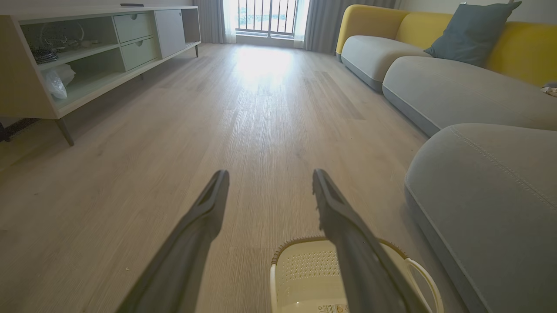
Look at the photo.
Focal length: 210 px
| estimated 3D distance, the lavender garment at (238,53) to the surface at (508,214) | lavender garment not visible |
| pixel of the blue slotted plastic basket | not visible |
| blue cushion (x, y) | (474,33) |
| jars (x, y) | can't see any jars |
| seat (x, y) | (487,183) |
